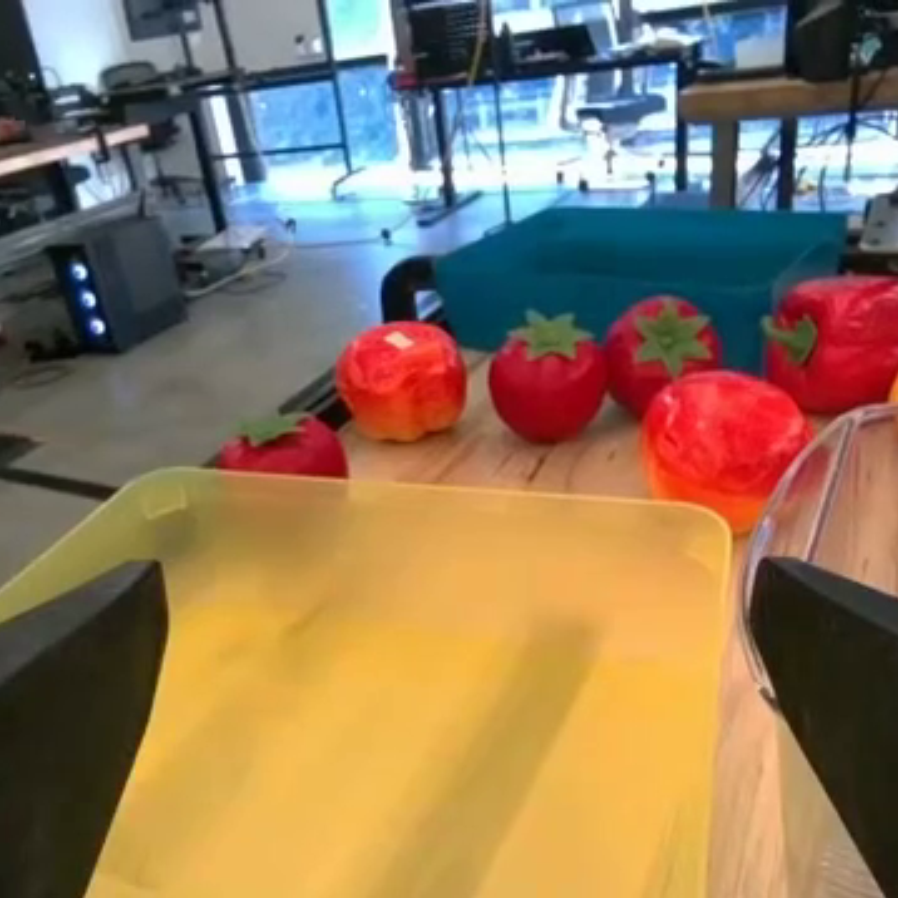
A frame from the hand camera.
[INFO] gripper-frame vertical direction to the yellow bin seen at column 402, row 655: Down.
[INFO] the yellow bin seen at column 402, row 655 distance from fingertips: 9.3 inches.
